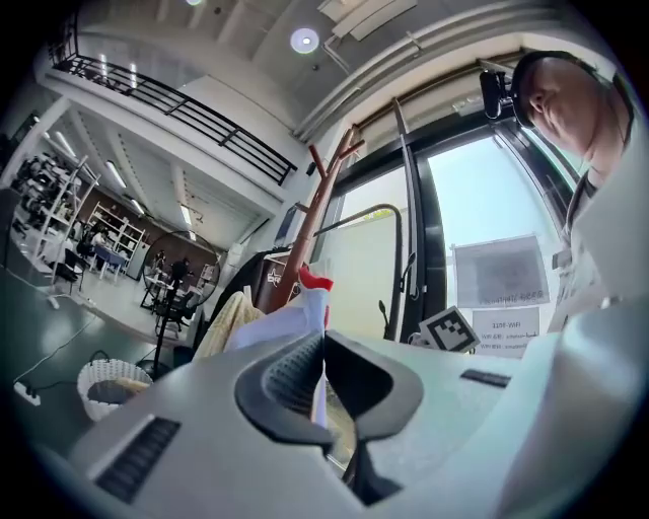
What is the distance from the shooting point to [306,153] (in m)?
3.12

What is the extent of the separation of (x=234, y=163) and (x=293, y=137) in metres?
2.06

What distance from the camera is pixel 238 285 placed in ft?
2.62

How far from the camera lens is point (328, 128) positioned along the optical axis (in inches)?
111.04

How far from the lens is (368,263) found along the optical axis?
3.475 feet

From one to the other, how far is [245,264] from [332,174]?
0.74 m

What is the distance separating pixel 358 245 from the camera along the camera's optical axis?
1.22 m

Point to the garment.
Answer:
(294, 324)

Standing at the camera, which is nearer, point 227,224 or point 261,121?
point 261,121

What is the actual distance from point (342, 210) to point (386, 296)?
1.11 metres

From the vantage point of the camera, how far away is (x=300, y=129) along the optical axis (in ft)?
9.86

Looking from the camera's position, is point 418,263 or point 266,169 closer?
point 418,263

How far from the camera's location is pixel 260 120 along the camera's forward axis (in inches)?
102.96

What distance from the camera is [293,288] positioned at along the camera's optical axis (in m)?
0.31

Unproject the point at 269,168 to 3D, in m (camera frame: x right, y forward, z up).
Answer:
(-1.022, 2.621, 1.664)

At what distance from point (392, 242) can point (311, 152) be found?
81.1 cm

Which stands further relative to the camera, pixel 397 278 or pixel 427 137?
pixel 427 137

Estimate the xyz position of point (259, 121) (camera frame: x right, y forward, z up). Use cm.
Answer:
(-140.5, 259.4, 298.1)
